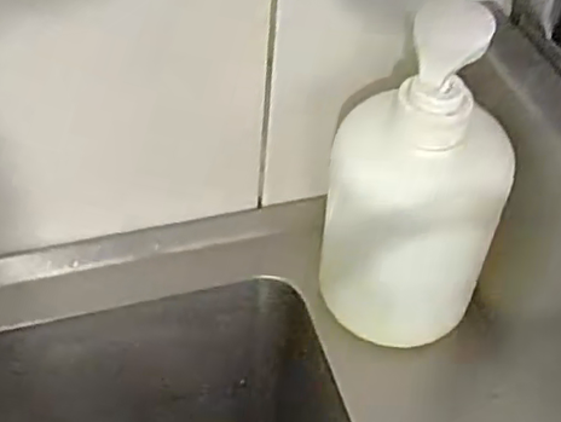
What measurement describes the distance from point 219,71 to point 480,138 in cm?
14.4

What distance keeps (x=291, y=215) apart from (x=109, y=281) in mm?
128

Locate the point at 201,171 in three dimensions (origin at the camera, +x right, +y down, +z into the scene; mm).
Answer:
(-55, -28, 527)

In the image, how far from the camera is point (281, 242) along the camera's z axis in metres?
0.511

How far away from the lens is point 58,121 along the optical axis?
1.519 ft

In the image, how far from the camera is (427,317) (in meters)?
0.442

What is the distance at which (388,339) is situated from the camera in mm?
457

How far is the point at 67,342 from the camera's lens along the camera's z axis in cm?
49.9

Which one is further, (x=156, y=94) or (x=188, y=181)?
(x=188, y=181)

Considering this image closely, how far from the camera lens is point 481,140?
1.237ft

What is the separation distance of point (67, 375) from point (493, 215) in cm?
30.5

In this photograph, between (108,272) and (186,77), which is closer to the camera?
(186,77)

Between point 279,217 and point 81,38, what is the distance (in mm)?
192

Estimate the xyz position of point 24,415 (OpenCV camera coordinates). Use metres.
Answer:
(-0.185, 0.148, 0.549)

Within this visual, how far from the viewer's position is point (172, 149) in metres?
0.501

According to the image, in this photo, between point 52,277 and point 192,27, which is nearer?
point 192,27

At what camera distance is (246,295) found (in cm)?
48.9

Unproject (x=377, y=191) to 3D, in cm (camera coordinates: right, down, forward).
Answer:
(4.9, -1.0, 38.9)

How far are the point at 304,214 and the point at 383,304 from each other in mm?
107

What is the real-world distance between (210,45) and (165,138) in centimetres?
11.1

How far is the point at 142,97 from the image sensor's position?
445 millimetres

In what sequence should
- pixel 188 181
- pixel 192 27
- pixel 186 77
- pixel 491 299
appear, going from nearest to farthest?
1. pixel 192 27
2. pixel 186 77
3. pixel 491 299
4. pixel 188 181

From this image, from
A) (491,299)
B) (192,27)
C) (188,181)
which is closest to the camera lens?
(192,27)
